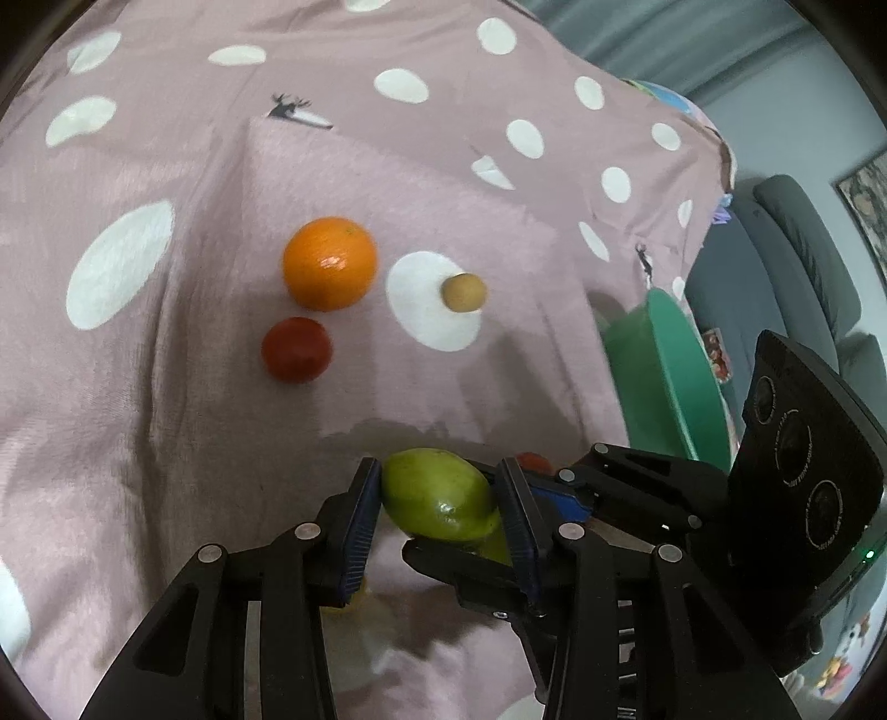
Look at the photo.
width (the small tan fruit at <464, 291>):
30 millimetres
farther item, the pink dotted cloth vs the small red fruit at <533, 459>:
the small red fruit
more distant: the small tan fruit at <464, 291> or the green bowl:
the green bowl
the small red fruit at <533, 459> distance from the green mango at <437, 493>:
91 millimetres
